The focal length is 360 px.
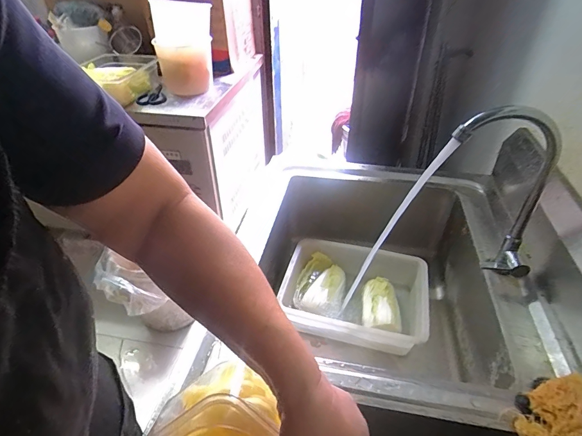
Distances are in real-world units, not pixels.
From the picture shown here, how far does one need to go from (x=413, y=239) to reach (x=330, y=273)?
329mm

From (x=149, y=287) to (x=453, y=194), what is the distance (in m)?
1.02

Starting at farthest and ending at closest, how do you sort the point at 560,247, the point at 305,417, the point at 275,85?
the point at 275,85
the point at 560,247
the point at 305,417

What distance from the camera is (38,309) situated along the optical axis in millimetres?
185

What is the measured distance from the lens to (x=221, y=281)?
0.29 metres

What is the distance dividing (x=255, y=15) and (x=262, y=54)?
18.4 cm

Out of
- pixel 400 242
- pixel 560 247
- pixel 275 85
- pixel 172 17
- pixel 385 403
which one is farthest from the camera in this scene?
pixel 275 85

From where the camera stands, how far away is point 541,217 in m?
0.69

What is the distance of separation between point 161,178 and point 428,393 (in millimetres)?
432

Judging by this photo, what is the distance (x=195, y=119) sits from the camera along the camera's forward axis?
4.294 feet

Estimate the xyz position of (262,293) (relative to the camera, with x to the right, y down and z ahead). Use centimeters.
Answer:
(-2.3, 6.1, 29.0)

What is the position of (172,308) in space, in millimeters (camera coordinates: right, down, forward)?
(-499, 382, 1509)

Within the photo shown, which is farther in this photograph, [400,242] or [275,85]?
[275,85]

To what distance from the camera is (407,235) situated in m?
1.05

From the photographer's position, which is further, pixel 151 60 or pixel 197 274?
pixel 151 60

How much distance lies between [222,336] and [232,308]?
3.5 centimetres

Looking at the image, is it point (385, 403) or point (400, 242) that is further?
point (400, 242)

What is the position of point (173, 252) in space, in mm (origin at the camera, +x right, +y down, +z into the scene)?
(-95, 28, 291)

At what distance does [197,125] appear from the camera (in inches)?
51.68

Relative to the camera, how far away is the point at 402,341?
0.71 meters

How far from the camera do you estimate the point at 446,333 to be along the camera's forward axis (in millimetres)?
808

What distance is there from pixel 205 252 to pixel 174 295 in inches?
2.38

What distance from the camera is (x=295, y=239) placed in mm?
1038
